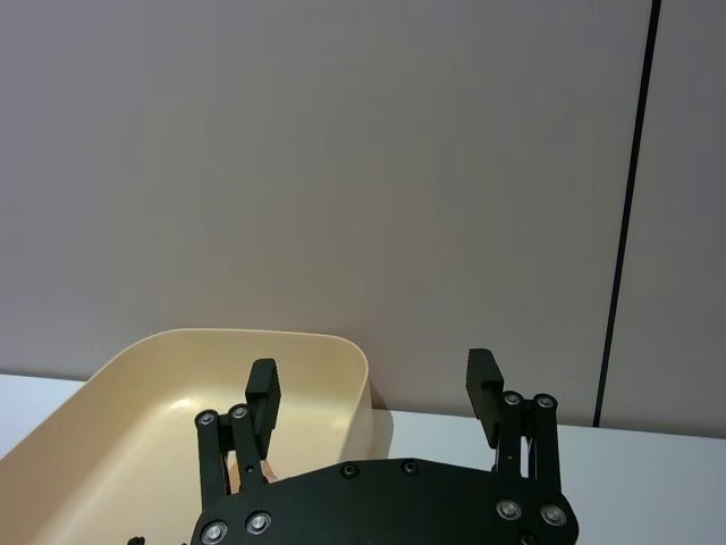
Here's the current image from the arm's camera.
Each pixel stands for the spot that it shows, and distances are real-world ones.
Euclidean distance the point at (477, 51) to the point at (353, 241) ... 154 millimetres
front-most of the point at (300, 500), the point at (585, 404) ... The point at (300, 500)
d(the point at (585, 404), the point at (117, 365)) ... 413 millimetres
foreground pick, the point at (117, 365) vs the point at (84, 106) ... The point at (84, 106)
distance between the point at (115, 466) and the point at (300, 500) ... 371 millimetres
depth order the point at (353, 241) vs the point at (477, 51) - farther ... The point at (353, 241)
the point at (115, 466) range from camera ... 393 millimetres
